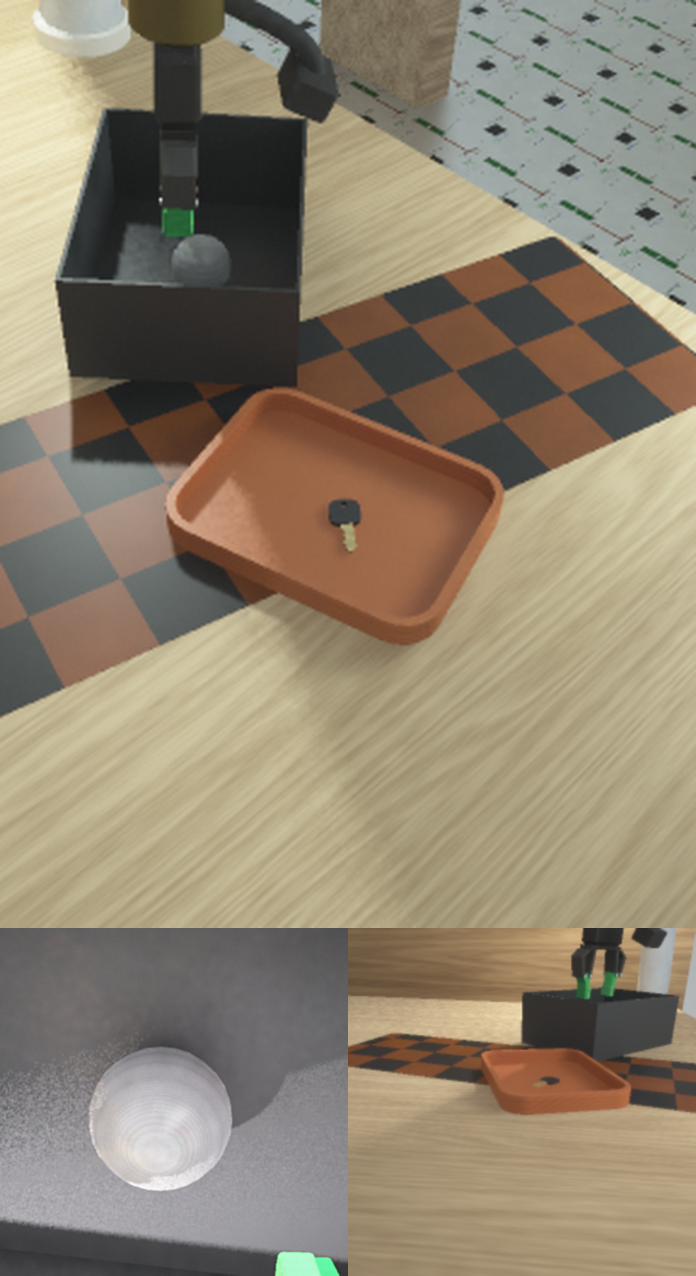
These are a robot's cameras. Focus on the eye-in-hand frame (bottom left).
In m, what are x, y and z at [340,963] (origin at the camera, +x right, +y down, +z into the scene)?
(0.051, -0.042, 0.147)

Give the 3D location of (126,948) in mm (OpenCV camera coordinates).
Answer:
(-14, -46, 147)

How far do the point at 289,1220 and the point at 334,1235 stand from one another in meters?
0.02

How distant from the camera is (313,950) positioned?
0.15 meters

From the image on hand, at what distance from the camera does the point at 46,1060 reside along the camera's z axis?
0.532ft

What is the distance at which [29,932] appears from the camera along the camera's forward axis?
0.14 metres

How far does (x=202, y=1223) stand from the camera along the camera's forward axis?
0.619ft

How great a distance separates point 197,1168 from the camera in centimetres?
13.3

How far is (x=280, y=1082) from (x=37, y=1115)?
0.09 meters

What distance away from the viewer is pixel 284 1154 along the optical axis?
17.5 cm

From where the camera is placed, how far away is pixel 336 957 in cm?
14.6

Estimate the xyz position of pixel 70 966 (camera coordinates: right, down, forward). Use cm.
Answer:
(-3.2, -4.2, 14.9)

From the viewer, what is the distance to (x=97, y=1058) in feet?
0.53

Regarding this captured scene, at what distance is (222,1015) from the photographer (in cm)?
15.4
